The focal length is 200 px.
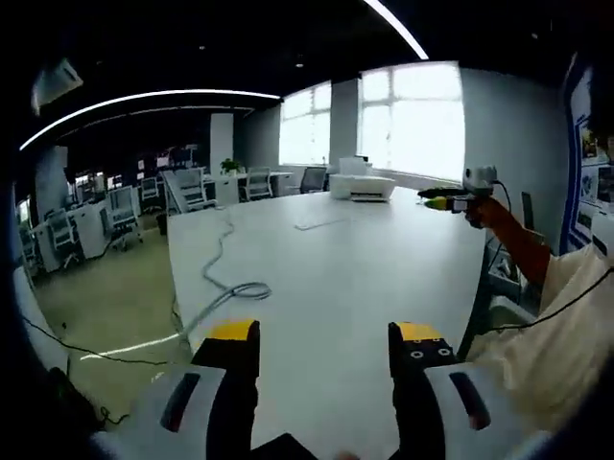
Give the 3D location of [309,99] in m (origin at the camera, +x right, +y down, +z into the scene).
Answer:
(-0.235, -2.719, 3.550)

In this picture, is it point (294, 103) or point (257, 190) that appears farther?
point (294, 103)

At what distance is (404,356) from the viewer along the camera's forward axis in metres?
0.070

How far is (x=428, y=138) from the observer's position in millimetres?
2268

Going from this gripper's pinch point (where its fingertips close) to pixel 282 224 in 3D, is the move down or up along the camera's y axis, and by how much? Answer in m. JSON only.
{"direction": "up", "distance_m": 0.070}

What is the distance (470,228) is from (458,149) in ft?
6.327

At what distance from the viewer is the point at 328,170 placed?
3.272 meters

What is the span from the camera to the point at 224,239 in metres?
0.607

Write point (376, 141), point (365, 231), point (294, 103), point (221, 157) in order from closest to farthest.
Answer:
point (365, 231) → point (376, 141) → point (294, 103) → point (221, 157)

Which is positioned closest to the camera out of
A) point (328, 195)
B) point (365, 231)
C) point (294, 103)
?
point (365, 231)

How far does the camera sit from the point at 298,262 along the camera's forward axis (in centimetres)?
48.5

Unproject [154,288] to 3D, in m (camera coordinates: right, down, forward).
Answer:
(-1.581, 0.564, 1.372)

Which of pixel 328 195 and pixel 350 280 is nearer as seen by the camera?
pixel 350 280

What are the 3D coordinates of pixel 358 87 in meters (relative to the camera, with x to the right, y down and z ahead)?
(0.624, -2.360, 2.693)

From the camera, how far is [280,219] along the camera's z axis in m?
0.821

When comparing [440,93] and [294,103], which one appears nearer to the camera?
[440,93]

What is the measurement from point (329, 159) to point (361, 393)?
143.54 inches

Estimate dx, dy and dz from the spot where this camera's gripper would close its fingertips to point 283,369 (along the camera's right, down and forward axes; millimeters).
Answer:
(-44, 124, 81)

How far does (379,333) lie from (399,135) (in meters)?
2.945

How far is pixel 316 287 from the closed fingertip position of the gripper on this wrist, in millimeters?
271

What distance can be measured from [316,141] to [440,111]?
7.931ft

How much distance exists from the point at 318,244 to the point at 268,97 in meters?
4.554

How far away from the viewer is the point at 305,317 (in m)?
0.302

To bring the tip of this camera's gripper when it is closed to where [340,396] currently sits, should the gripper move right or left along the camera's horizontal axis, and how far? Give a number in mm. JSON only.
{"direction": "right", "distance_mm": 25}

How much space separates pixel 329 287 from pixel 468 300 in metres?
0.298

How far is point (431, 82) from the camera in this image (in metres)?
1.923

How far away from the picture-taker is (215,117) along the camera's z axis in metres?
4.377
